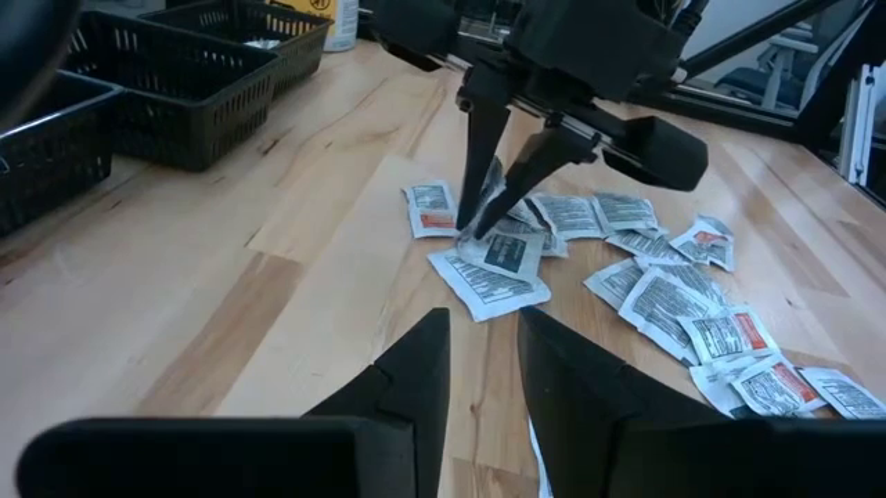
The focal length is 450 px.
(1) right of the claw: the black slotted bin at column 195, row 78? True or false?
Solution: False
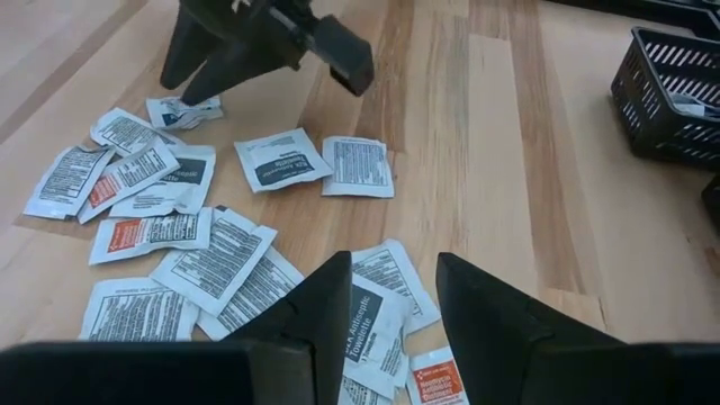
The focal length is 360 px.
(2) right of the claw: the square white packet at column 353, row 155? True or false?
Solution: False
